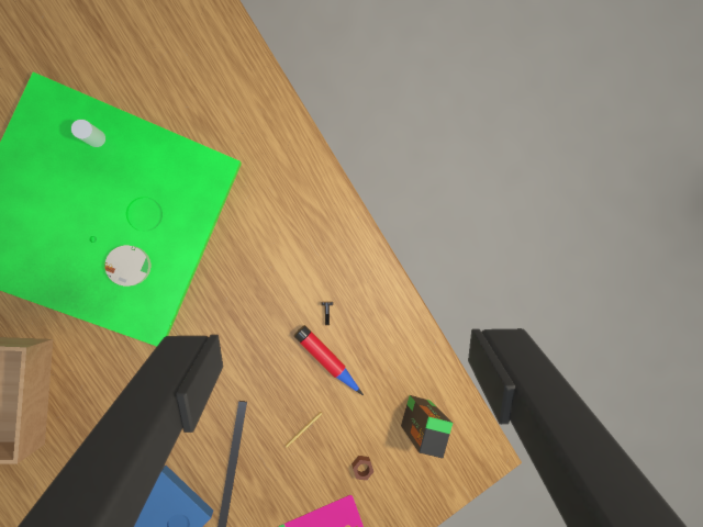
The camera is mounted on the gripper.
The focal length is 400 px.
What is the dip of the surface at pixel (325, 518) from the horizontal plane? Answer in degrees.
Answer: approximately 0°
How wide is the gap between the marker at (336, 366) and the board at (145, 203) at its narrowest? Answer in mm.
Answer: approximately 111 millimetres
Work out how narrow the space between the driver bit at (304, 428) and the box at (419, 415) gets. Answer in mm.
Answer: approximately 83 millimetres
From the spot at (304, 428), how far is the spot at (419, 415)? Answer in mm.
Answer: approximately 115 millimetres
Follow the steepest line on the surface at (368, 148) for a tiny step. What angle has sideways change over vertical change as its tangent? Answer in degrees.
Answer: approximately 90°
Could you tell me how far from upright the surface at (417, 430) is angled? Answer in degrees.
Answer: approximately 0°
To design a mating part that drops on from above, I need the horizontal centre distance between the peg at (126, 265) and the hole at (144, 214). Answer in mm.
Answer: approximately 50 millimetres
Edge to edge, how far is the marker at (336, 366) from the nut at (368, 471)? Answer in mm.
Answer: approximately 64 millimetres
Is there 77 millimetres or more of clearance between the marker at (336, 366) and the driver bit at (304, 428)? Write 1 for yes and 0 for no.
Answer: 0
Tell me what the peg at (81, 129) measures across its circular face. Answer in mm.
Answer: approximately 16 millimetres
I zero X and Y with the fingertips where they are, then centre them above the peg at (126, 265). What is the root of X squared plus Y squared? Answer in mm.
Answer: approximately 167 millimetres
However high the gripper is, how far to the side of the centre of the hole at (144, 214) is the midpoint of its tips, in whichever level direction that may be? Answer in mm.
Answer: approximately 168 millimetres
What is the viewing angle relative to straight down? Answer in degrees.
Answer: approximately 8°
